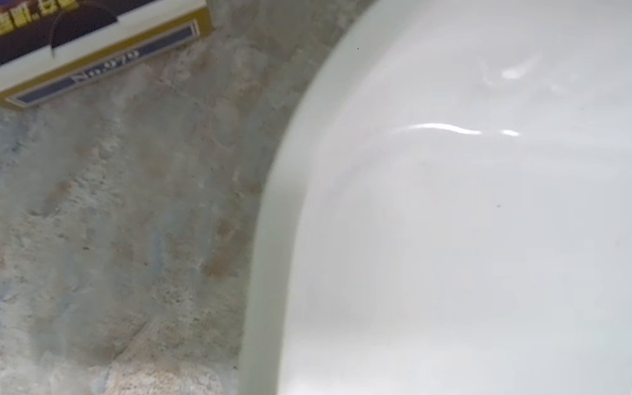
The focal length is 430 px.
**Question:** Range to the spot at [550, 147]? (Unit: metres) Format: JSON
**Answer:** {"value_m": 0.137}

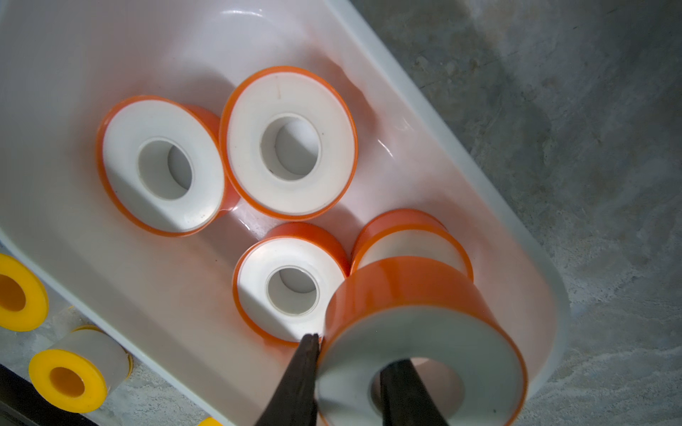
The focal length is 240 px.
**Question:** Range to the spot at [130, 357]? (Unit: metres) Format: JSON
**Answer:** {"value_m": 0.203}

